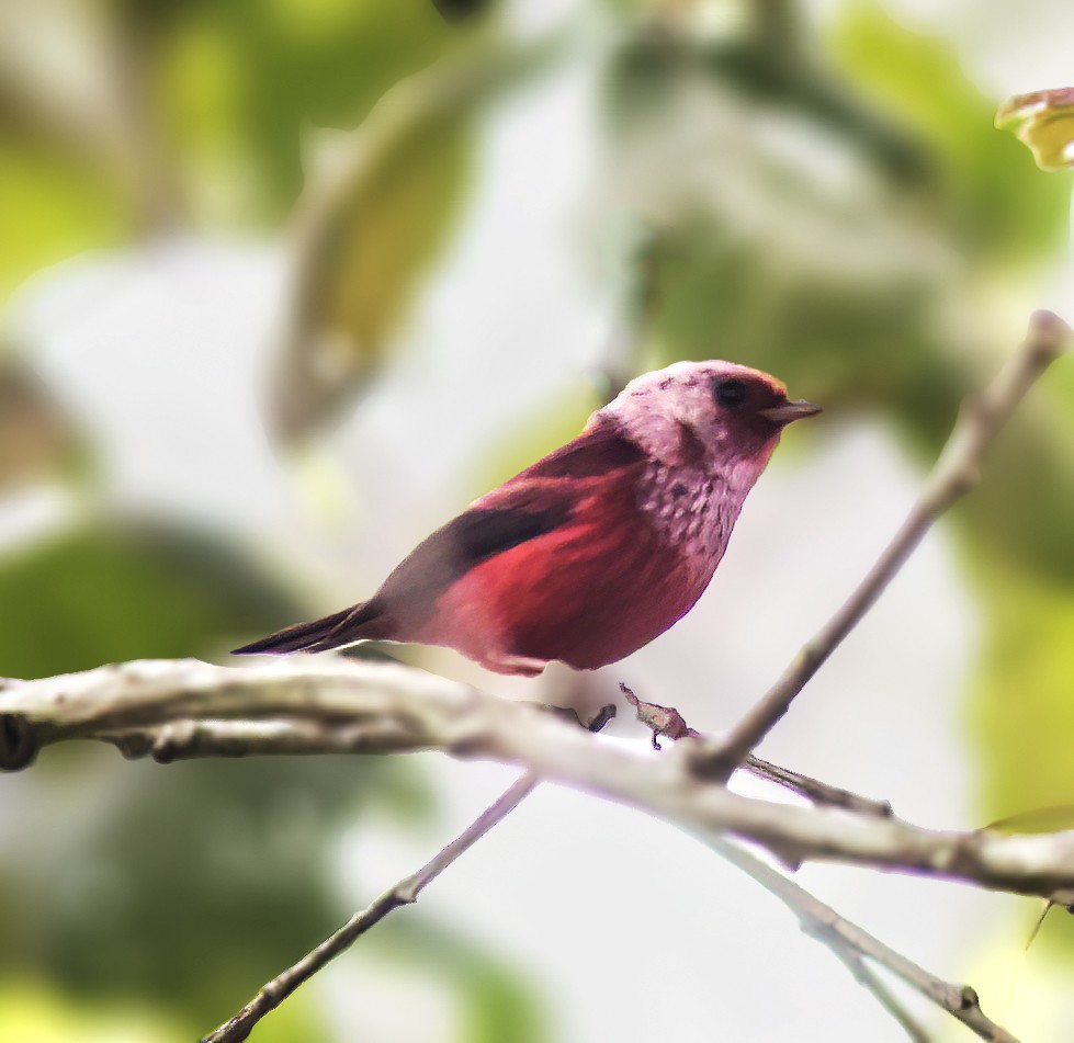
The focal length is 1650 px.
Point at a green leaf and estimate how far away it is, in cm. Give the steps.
Pixel: (379, 230)
Endpoints: (280, 431), (481, 49)
Size in the image = √((481 - 280)² + (431 - 49)²) = 432 px
Physical size ≈ 10.1 cm
Distance = focal length × physical size / size in the image = 1650 × 10.1 / 432 = 38.6 cm
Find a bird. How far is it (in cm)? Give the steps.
Pixel: (585, 532)
Endpoints: (238, 650), (804, 400)
Size in the image = √((804 - 238)² + (650 - 400)²) = 619 px
Physical size ≈ 12.8 cm
Distance = focal length × physical size / size in the image = 1650 × 12.8 / 619 = 34.1 cm
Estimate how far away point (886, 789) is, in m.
0.364
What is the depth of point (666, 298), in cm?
38.9
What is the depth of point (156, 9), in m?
0.391
